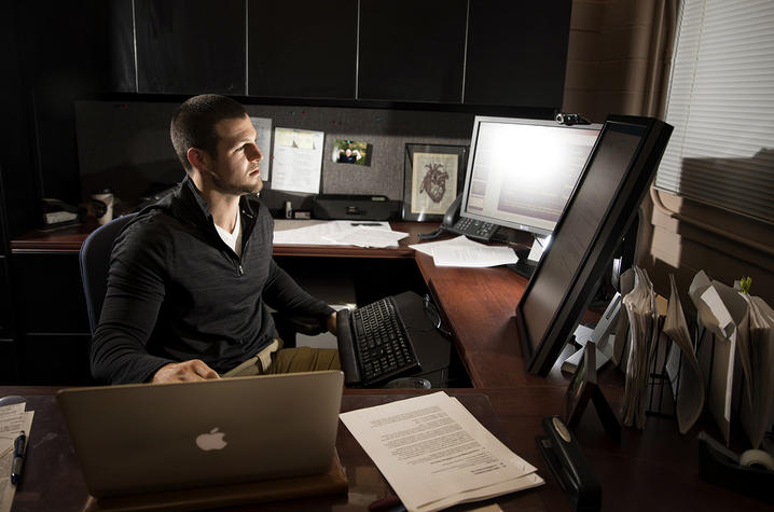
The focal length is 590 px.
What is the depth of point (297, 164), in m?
2.725
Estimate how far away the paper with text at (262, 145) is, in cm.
269.1
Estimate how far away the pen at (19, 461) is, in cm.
82.7
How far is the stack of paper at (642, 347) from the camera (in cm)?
95.2
